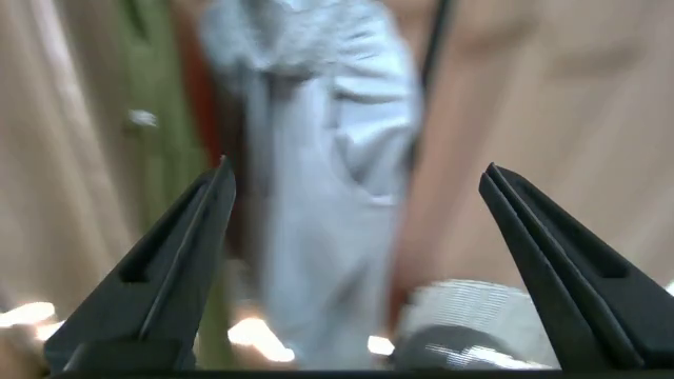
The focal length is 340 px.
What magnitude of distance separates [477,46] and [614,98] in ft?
0.86

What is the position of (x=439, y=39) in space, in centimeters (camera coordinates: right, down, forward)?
(17.5, -25.2, 57.6)

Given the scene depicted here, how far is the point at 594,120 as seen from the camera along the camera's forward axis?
0.63m

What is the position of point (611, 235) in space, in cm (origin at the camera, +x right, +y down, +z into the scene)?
(61.9, 10.2, 76.7)

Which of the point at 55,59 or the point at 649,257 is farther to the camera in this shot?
the point at 649,257

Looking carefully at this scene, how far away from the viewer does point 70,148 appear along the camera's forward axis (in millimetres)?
621

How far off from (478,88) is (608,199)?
1.230 feet

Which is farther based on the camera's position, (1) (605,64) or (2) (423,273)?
(2) (423,273)

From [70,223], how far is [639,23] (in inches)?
43.38

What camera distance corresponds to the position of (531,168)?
70.3 cm

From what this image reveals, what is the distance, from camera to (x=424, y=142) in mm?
691

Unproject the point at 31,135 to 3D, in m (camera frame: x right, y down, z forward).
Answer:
(-0.522, -0.094, 0.588)

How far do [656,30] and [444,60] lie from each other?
316mm

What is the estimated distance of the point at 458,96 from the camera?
649 millimetres

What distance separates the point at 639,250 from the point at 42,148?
1243 mm

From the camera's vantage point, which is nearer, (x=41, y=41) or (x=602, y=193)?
(x=41, y=41)

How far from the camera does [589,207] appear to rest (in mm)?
731

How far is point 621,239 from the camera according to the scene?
773mm

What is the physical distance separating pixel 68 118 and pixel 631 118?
3.254 ft

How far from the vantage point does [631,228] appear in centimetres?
74.9

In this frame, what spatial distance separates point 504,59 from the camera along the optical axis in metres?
0.60
